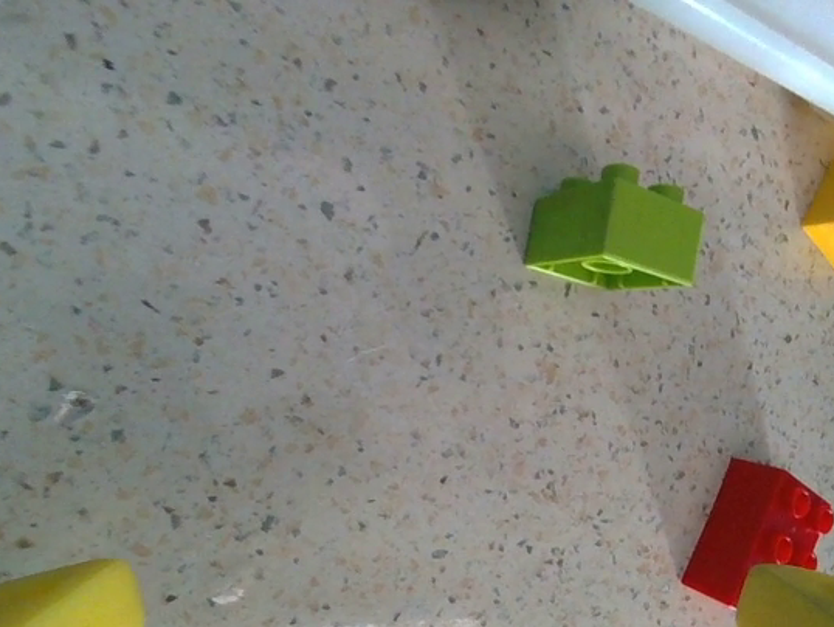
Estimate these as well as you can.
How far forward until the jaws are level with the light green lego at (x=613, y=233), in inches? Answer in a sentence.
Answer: The gripper's remaining advance to be level with the light green lego at (x=613, y=233) is 2.9 inches.
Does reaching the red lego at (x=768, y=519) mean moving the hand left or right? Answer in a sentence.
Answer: Aligning the TCP with the red lego at (x=768, y=519) requires a shift to the right.
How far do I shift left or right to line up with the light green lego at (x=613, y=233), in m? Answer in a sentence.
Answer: Lining my fingers up with the light green lego at (x=613, y=233) takes a sideways move of 0.040 metres right.
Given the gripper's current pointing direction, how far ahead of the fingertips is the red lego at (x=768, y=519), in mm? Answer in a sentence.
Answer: Only counting the approach direction, the red lego at (x=768, y=519) is forward of the fingertip plane by 87 millimetres.
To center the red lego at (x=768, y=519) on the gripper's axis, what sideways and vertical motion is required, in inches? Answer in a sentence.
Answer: To line the gripper up with the red lego at (x=768, y=519) in its own frame, it should move 4.3 inches right and 2.3 inches down.
